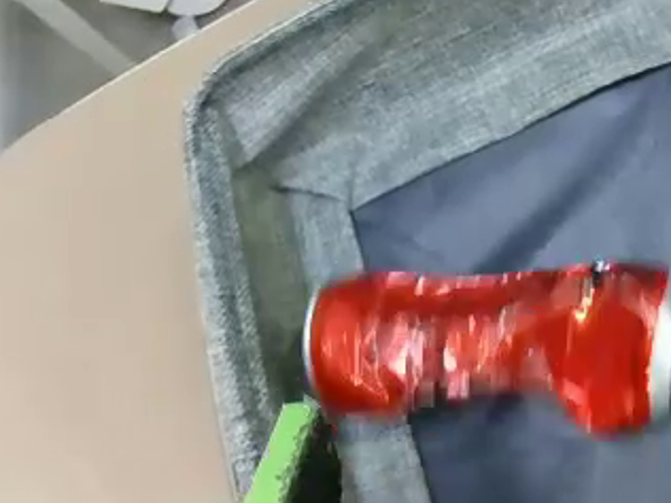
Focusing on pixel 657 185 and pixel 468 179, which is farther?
pixel 468 179

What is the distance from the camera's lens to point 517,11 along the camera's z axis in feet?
0.961

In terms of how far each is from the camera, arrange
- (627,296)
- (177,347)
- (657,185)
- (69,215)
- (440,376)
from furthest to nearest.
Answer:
(69,215), (177,347), (657,185), (440,376), (627,296)

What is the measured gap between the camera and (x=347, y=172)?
0.328m

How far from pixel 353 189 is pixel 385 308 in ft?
0.281

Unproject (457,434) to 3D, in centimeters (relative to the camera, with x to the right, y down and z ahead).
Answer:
(4.4, 6.8, 27.8)

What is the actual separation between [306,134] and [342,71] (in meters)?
0.033

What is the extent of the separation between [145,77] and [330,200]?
0.556ft

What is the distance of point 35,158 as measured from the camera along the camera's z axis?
1.494 feet

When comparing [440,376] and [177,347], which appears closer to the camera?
[440,376]

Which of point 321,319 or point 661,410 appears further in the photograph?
point 321,319

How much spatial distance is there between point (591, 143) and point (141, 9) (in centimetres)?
157.9

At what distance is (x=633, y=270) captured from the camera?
23.0 centimetres

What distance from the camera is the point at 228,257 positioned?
27.3 centimetres

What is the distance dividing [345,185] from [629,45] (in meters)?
0.133

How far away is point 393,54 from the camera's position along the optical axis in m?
0.303

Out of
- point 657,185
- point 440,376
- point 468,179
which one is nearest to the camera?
point 440,376

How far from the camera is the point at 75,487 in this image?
0.364 meters

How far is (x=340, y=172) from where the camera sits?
329 mm

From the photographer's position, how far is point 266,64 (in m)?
0.296

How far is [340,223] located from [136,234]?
127mm

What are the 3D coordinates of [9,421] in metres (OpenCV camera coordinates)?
(-0.181, 0.095, 0.397)

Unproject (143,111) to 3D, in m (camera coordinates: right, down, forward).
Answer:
(-0.110, -0.078, 0.423)
